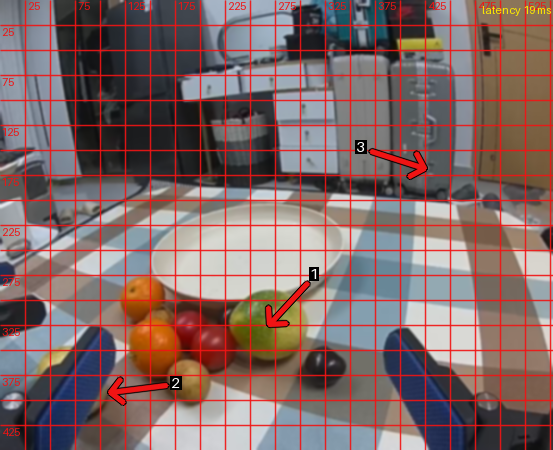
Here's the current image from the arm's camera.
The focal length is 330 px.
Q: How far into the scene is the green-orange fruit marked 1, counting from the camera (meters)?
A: Roughly 0.20 meters from the viewpoint.
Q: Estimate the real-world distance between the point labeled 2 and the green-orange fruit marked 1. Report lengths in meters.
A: Close to 0.13 meters.
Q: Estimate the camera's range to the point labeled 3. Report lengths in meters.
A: Approximately 1.57 meters.
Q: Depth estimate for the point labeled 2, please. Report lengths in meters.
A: About 0.19 meters from the camera.
